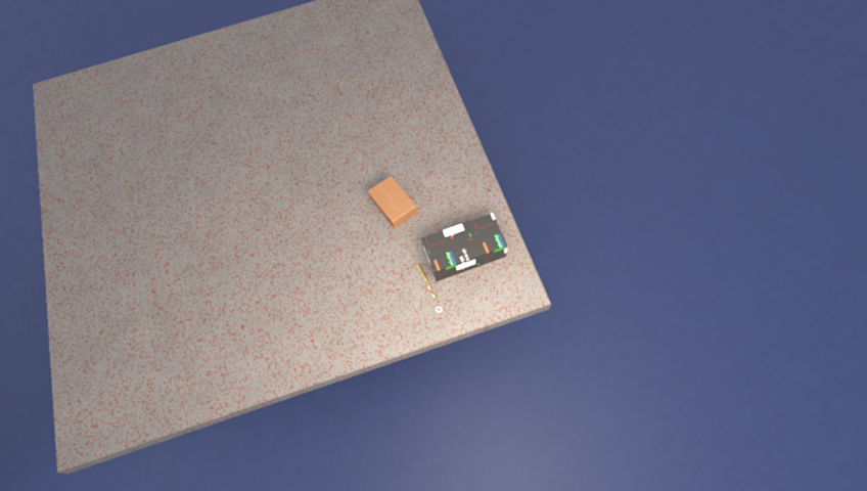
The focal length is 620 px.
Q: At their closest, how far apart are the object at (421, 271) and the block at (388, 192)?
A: 8.0 centimeters.
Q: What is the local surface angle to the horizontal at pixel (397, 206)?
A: 0 deg.
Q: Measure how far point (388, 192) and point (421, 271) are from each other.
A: 15.5 centimeters.
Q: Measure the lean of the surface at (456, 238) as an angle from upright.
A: 90 deg.
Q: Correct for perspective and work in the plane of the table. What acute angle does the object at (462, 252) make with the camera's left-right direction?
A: 20 deg.
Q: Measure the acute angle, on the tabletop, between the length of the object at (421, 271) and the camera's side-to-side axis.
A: 63 deg.
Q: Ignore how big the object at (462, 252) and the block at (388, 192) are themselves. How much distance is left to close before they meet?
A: 6.4 centimeters.
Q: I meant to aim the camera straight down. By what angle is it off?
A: 25 deg.
